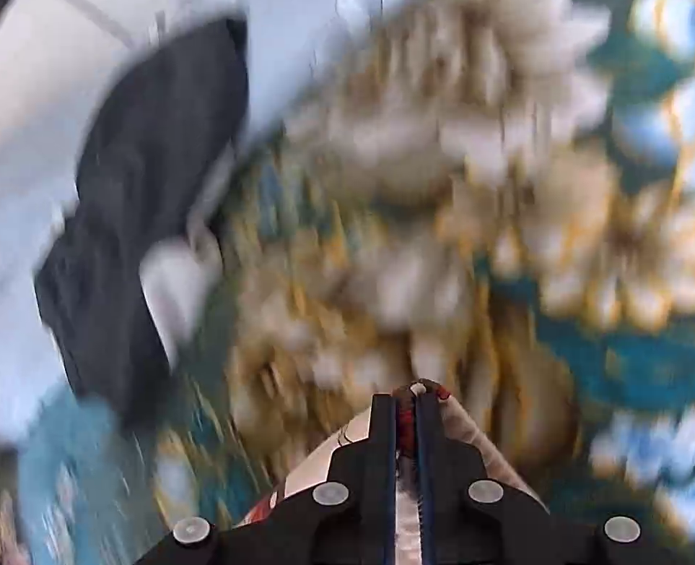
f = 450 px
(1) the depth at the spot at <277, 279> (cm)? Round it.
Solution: 31 cm or so.
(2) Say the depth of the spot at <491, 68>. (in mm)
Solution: I'd estimate 262 mm.
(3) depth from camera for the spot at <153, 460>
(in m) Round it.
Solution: It's roughly 0.34 m from the lens.
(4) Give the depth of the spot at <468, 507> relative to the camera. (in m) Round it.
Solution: Estimated at 0.07 m.
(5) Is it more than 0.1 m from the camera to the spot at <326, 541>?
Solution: No.
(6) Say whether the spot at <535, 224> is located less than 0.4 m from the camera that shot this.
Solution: Yes.
